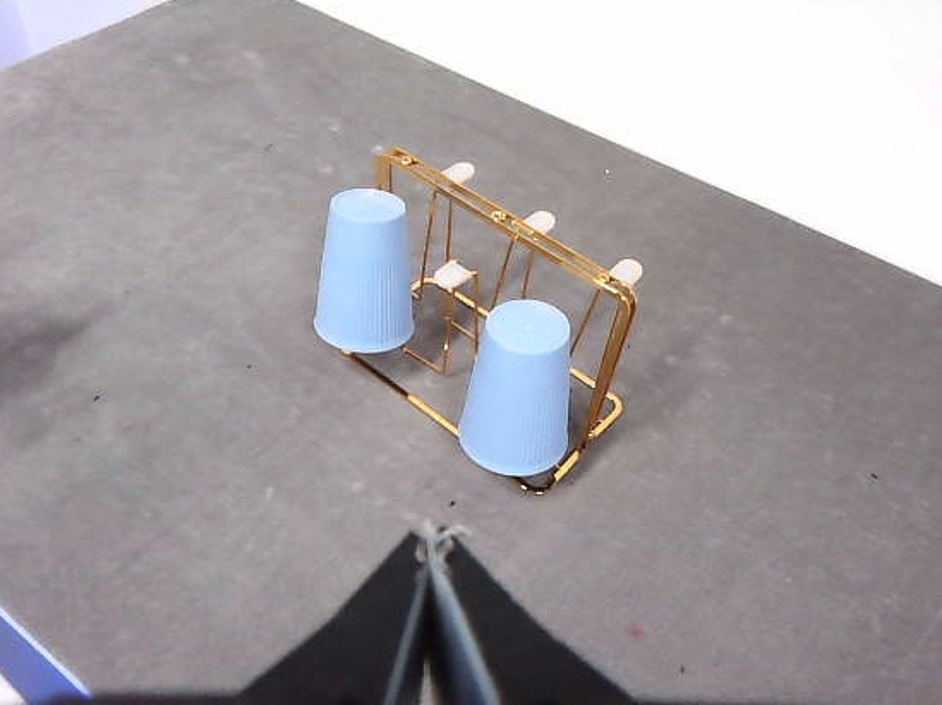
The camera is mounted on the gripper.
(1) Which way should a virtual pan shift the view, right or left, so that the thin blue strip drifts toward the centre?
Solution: left
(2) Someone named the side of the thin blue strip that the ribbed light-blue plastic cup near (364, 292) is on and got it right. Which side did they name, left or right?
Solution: right
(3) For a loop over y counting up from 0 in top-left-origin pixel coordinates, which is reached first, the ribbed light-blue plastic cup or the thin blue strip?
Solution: the ribbed light-blue plastic cup
